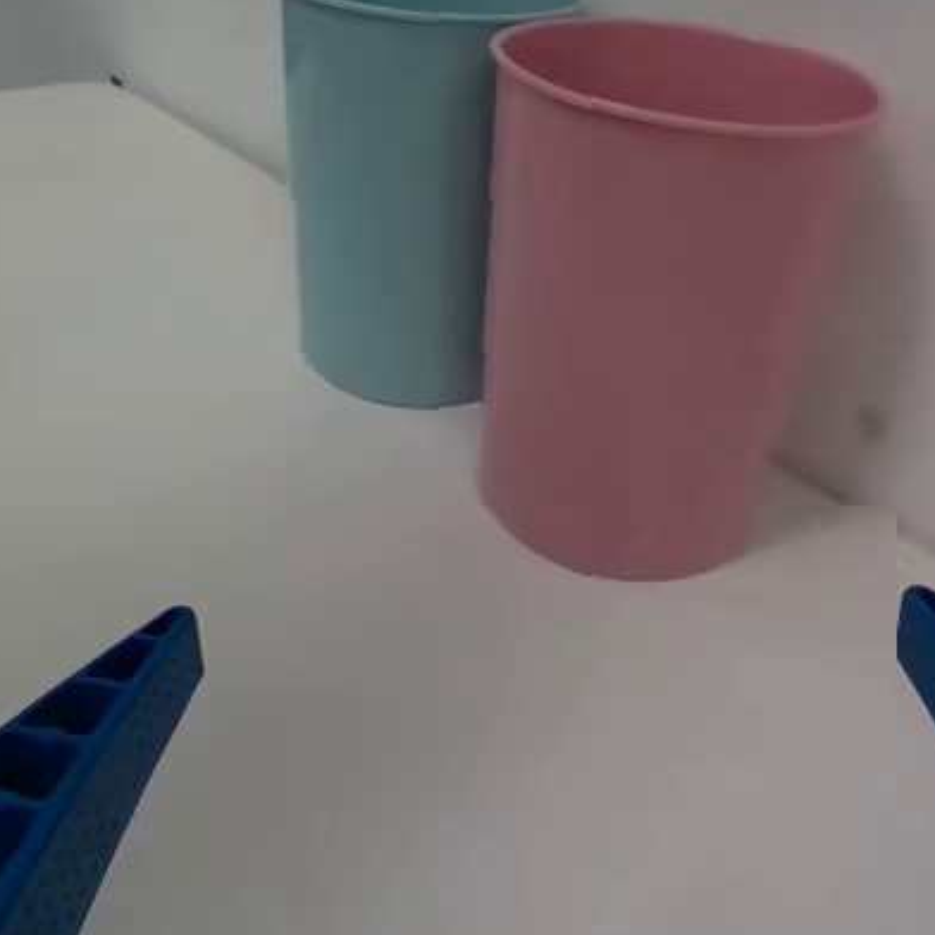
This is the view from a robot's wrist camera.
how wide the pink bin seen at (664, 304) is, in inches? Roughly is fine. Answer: 6 in.
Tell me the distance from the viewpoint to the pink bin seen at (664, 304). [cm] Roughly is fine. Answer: 37 cm.
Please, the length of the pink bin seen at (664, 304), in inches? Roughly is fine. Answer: 10 in.
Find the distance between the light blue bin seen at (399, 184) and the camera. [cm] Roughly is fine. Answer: 47 cm.
